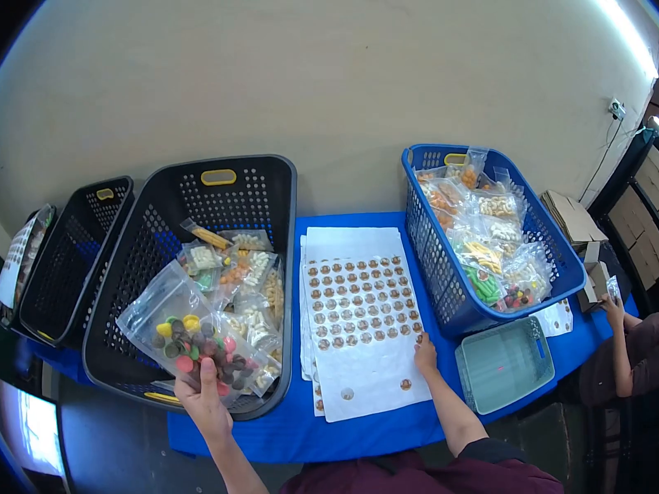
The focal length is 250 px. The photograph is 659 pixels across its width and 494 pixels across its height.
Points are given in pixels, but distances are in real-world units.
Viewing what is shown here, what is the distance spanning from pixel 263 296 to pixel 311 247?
0.255 metres

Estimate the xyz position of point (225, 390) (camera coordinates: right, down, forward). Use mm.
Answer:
(-123, 165, 240)

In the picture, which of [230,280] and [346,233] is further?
[346,233]

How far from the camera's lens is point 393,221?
2.986 feet

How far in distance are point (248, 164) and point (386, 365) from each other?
2.084 ft

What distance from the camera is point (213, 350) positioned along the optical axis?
0.234 m

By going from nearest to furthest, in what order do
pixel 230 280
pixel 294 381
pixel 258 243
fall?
pixel 294 381 → pixel 230 280 → pixel 258 243

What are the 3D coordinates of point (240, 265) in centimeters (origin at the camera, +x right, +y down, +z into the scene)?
(-25.1, 5.0, 68.3)

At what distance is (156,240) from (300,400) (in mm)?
579

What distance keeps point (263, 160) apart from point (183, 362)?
1.630 ft

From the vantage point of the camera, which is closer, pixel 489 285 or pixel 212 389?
pixel 212 389

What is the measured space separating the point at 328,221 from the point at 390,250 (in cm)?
24.1

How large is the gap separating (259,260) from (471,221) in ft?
2.027

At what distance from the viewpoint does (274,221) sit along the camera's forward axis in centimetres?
71.8

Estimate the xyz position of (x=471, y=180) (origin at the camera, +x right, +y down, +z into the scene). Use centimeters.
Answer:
(48.3, -23.1, 74.5)

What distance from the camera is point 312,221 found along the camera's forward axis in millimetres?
896

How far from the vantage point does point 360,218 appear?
0.918 metres

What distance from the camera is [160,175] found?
54.7cm

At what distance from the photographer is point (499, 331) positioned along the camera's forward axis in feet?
2.060

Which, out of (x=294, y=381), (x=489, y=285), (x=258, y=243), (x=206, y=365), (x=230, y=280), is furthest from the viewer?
(x=258, y=243)

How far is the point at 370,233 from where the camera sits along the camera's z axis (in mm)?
881

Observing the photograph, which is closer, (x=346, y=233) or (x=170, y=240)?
(x=170, y=240)

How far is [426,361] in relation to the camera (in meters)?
0.543
